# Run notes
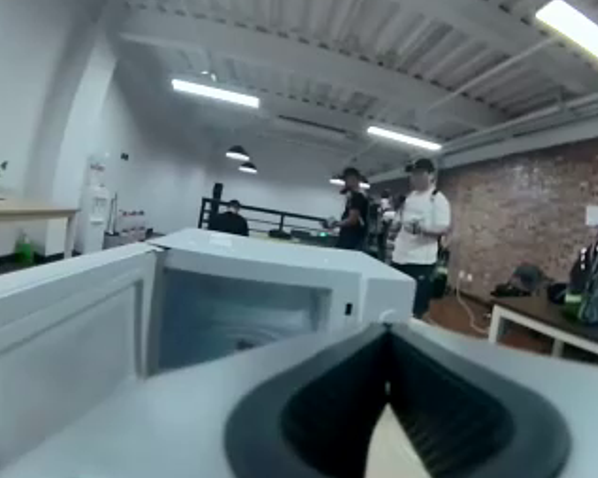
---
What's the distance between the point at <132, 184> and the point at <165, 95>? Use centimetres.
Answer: 148cm.
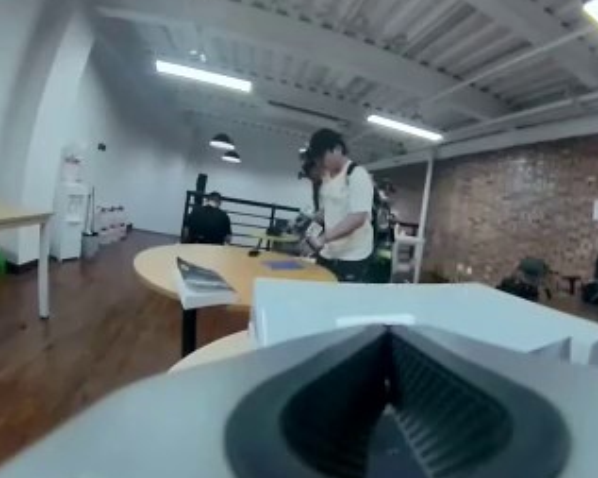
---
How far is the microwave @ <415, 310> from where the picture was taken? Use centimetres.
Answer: 34cm.
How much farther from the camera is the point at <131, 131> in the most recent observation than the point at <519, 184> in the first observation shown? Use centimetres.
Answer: 113cm.
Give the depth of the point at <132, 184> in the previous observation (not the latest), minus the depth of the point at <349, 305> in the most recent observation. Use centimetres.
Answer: 389cm.
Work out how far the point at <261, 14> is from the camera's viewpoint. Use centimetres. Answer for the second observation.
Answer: 222cm.
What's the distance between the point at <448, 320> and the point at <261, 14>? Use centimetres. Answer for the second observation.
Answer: 296cm.
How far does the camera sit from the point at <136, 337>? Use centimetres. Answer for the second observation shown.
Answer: 198cm.
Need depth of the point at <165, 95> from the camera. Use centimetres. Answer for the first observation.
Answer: 422cm.
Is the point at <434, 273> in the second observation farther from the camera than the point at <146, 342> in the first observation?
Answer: Yes.
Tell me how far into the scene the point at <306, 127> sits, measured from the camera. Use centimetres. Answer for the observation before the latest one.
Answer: 457cm.
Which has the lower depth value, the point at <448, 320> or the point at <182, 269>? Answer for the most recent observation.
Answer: The point at <448, 320>.
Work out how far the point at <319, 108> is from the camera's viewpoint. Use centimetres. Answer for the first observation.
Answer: 428cm.
